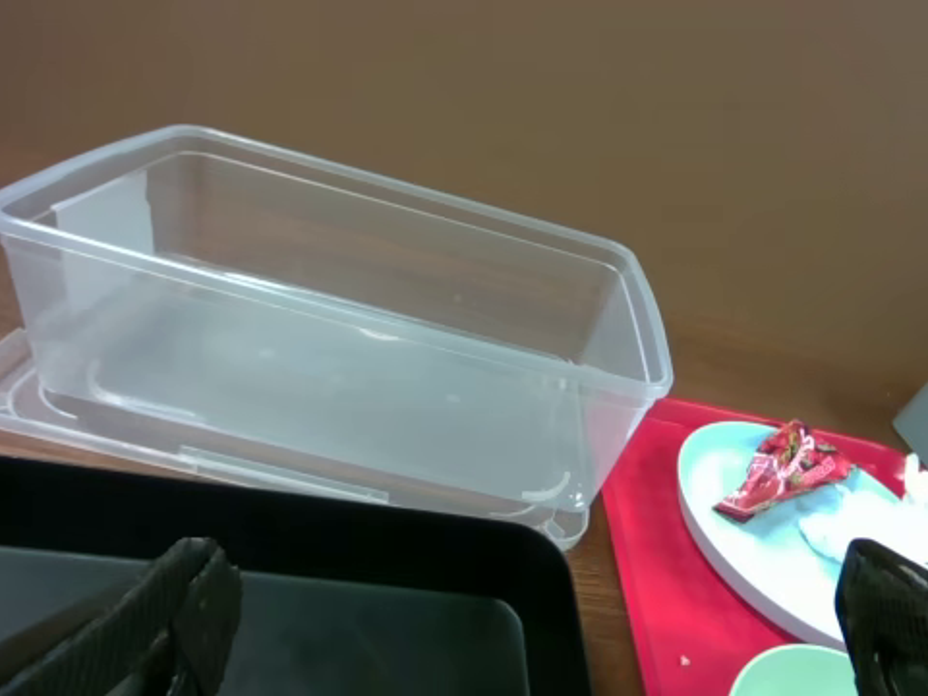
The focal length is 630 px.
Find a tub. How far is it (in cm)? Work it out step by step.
Position in the image: (327, 319)
Endpoints: (7, 256), (649, 405)
Apparent size = √((649 - 7)² + (405 - 256)²) = 659 px
Real size ≈ 28.3 cm
Distance = focal length × real size / apparent size = 630 × 28.3 / 659 = 27.1 cm
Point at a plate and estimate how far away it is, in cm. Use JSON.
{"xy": [751, 532], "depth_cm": 38.3}
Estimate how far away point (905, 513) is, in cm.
37.3
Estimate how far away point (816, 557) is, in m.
0.381
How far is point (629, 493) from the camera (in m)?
0.385
